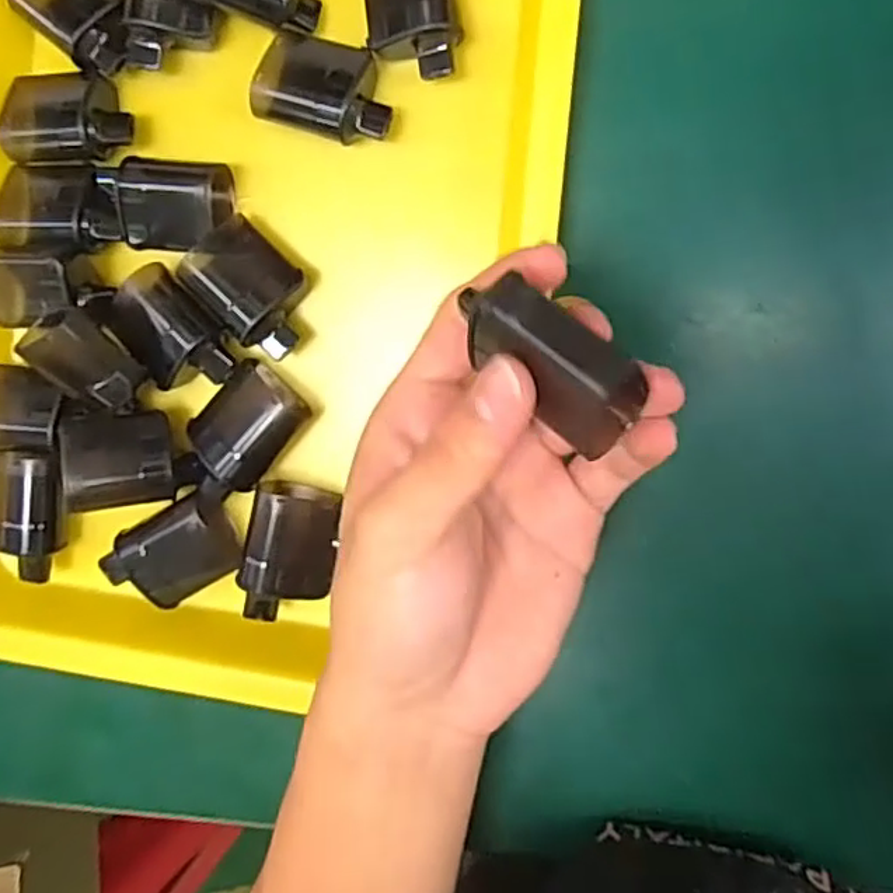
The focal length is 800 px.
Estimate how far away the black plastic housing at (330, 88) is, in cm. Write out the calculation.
Opposite edges: (252, 79), (393, 113)
Real span ≈ 5.9 cm
Span in the image = √((393 − 252)² + (113 − 79)²) = 145 px
Distance from the camera = focal length × real span / span in the image = 800 × 5.9 / 145 = 32.6 cm
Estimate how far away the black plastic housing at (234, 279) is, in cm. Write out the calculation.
Opposite edges: (196, 247), (296, 347)
Real span ≈ 5.8 cm
Span in the image = √((296 − 196)² + (347 − 247)²) = 141 px
Distance from the camera = focal length × real span / span in the image = 800 × 5.8 / 141 = 32.9 cm
